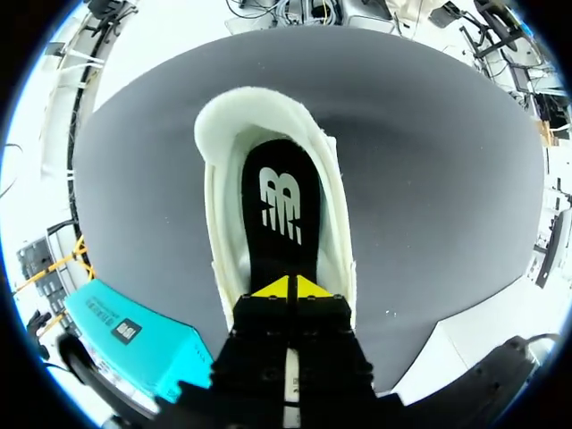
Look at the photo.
Question: Depth to the surface at [359, 230], please. I need it in mm. A rough figure will do.
Answer: 178mm

Question: Estimate depth: the surface at [374, 227]. I need it in mm. A rough figure will do.
Answer: 176mm

Question: i need the depth for the surface at [157, 74]
I need it in mm. A rough figure will do.
Answer: 157mm

Question: Tell me the distance between the camera and the surface at [176, 183]. I need it in mm. A rough figure will do.
Answer: 185mm

Question: what's the real distance the surface at [418, 232] to the surface at [176, 183]
I need it in mm. A rough figure will do.
Answer: 277mm

